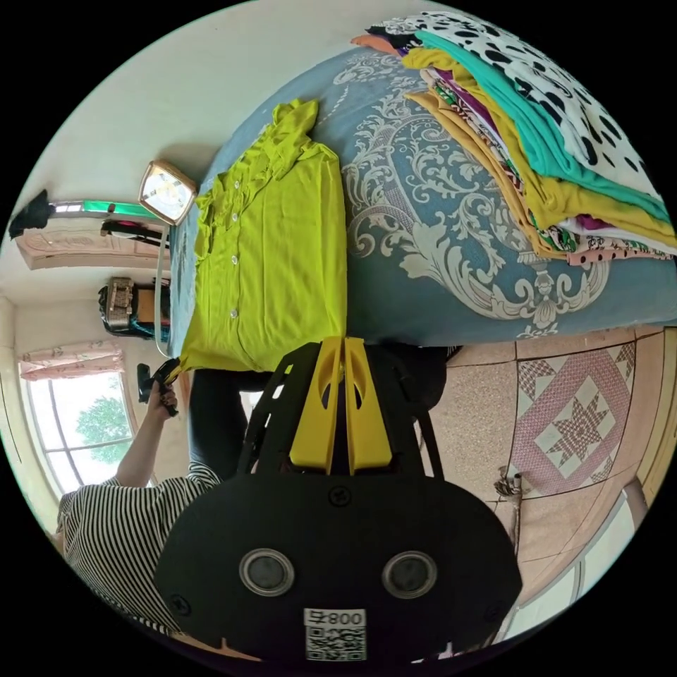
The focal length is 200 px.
Please report the distance between the lens and the spot at (492, 276). Measure in millimetres. Digits only.
Answer:
154
Tell me the distance from the camera to the spot at (301, 305). Measure in millimetres. Digits only.
Answer:
294
What's the difference between how far the spot at (470, 416) is and how far the spot at (482, 202) is from the camera (millimetres)? Digits only.
Answer:
489
